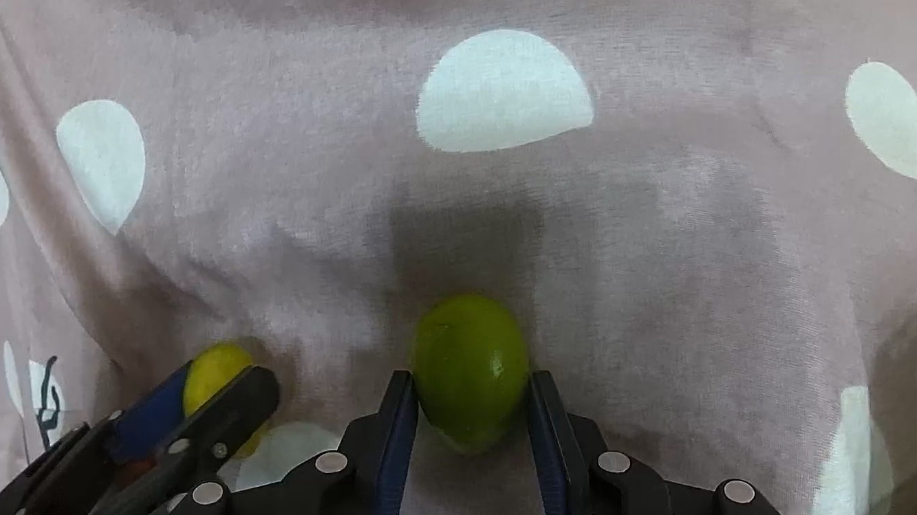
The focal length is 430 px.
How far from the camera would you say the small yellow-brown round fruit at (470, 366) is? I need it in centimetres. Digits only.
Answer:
10.6
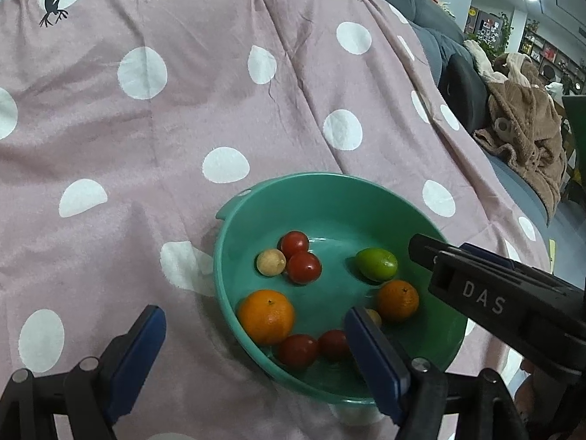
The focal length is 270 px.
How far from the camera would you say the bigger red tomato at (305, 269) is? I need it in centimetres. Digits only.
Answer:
24.2
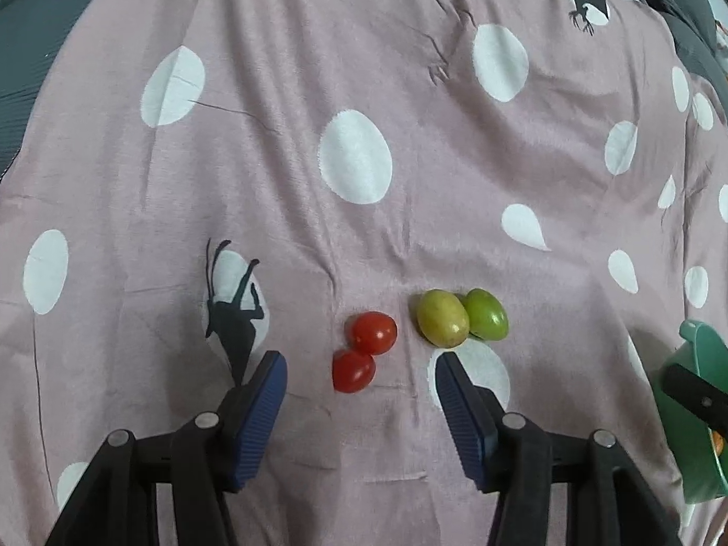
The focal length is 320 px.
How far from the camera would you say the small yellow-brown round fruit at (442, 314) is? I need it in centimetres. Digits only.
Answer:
21.3
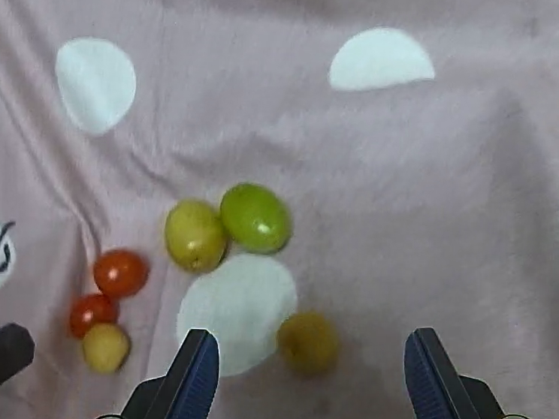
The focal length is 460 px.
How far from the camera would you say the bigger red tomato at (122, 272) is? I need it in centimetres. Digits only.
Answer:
24.6
